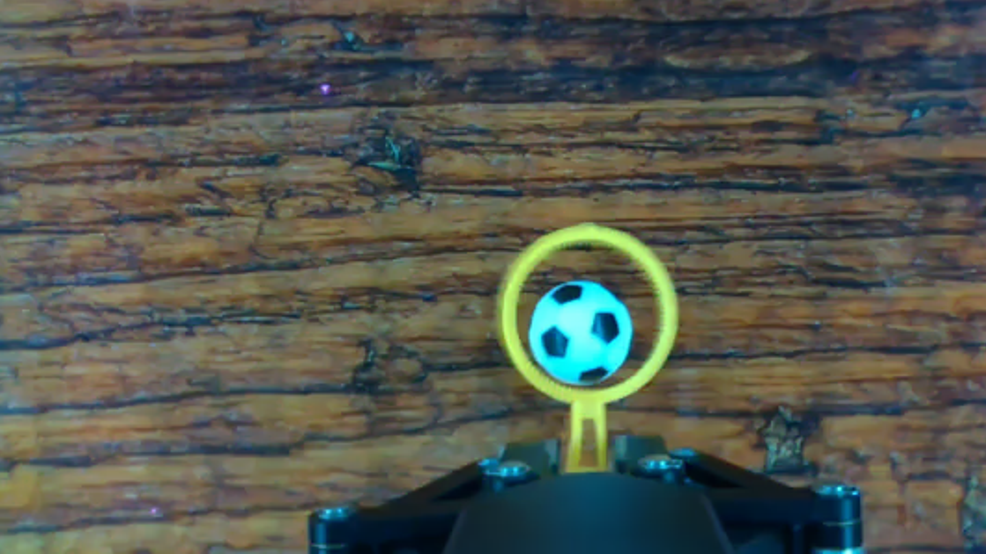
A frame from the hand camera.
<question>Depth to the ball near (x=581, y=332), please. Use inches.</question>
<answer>10.8 inches</answer>
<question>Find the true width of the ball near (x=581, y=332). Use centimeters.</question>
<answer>3.4 centimeters</answer>
